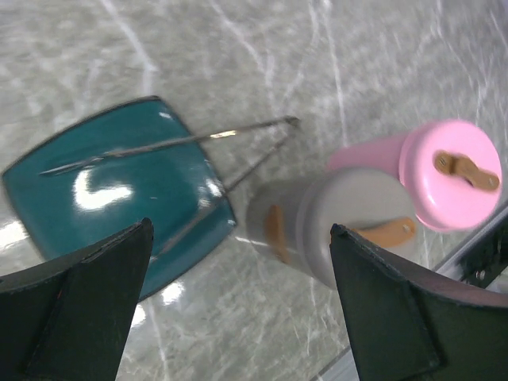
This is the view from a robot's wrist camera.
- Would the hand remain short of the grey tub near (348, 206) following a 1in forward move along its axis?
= Yes.
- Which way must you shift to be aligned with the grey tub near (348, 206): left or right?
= right
